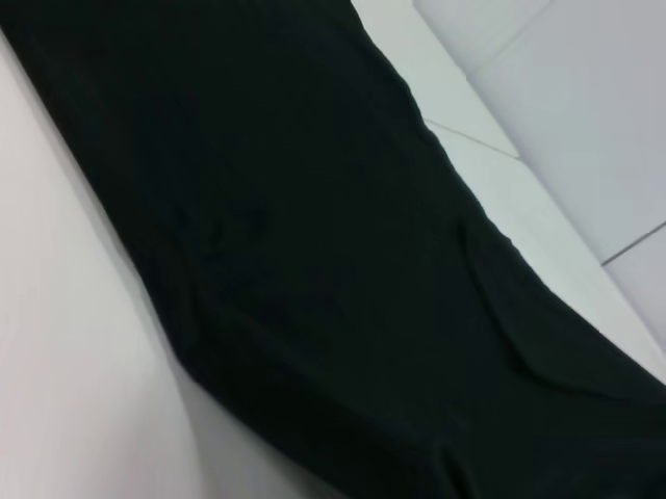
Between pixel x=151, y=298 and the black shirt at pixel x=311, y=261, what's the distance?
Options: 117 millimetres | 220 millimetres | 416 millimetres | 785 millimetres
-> 117 millimetres
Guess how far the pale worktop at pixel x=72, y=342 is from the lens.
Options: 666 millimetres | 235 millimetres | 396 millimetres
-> 235 millimetres
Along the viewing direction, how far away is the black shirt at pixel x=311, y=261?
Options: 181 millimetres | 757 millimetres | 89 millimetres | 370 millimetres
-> 370 millimetres
